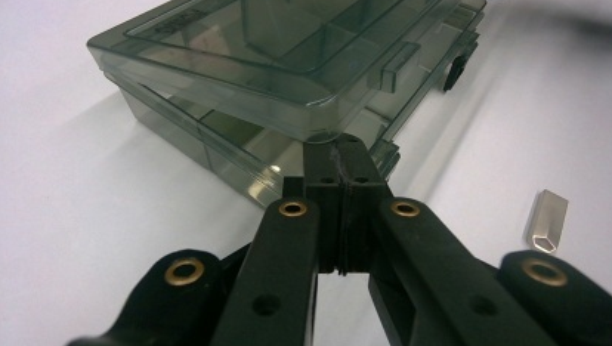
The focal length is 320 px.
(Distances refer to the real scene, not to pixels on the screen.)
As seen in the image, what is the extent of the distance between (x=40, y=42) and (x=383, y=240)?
26.8cm

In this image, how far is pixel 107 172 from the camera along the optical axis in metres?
0.163

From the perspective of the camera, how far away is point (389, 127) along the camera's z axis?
0.129m

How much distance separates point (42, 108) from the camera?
184mm

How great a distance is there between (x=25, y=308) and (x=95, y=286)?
24mm

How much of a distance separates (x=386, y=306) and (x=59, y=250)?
14.1 cm

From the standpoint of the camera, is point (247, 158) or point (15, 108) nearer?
point (247, 158)

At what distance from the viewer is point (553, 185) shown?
177mm

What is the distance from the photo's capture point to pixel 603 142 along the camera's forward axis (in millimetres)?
199

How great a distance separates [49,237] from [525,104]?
0.283 meters

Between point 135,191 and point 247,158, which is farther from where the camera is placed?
point 135,191

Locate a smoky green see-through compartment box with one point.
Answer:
(290,62)

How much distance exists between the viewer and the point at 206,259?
6.2cm

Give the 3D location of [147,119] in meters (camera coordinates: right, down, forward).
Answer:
(-0.085, -0.029, 0.172)

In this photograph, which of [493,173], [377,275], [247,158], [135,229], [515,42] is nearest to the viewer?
[377,275]

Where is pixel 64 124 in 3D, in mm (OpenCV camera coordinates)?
(-135, -27, 179)

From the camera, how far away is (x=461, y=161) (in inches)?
7.21

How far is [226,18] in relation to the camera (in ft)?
0.615
